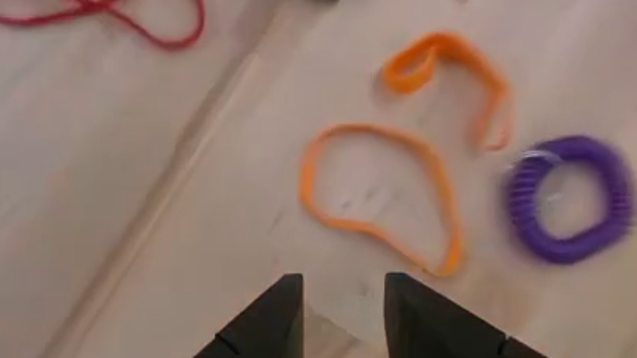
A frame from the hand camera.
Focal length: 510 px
How far must I push the gripper forward so the fingertips line up with the purple coil @ (568, 198), in millimetres? 90 mm
Relative to the hand, does the purple coil @ (568, 198) fall on the left or right? right
